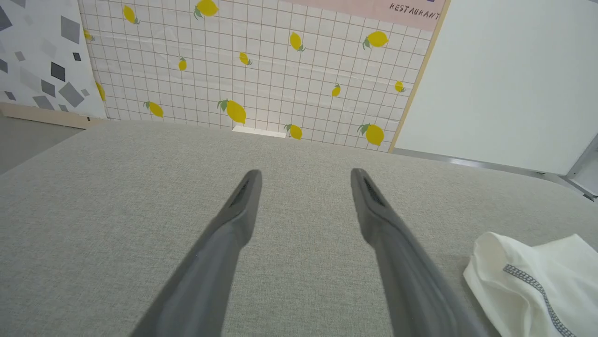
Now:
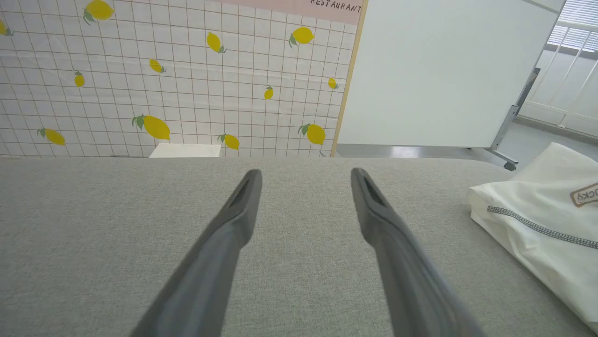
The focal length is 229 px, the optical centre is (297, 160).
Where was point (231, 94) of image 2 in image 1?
[302, 88]
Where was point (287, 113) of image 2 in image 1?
[349, 112]
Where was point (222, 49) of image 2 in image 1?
[301, 48]
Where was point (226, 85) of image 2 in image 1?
[300, 80]
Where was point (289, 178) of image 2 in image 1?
[358, 163]
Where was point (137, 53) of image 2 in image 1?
[230, 46]
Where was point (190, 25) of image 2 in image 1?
[277, 25]
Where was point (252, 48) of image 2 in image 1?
[328, 48]
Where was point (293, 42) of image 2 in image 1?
[367, 45]
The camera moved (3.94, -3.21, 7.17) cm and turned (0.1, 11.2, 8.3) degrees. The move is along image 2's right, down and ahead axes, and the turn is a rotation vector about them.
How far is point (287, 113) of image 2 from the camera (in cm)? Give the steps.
In image 1: (349, 112)
Lens distortion: small
Corrected for the turn = (349, 112) rotated by (-0.1, -11.2, -8.3) degrees = (296, 110)
Shift in x = 296 - 287 = 9 px, too small to triangulate
Estimated depth: about 88.7 cm
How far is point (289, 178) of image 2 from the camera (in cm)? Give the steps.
In image 1: (358, 163)
Lens distortion: small
Corrected for the turn = (358, 163) rotated by (-0.1, -11.2, -8.3) degrees = (312, 158)
Shift in x = 312 - 289 = 23 px
Pixels from centre = 312 - 297 = 15 px
Depth = (focal length * move right - pixels from centre * move ahead) / shift = (229 * 3.94 - 15 * 7.17) / 23 = (902.26 - 107.55) / 23 = 794.71 / 23 = 34.6 cm
